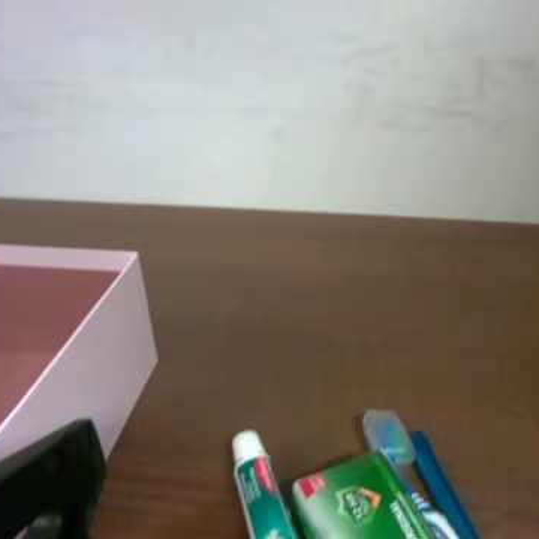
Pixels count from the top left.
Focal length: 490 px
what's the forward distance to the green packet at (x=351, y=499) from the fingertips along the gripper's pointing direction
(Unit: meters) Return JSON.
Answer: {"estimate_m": 0.100}
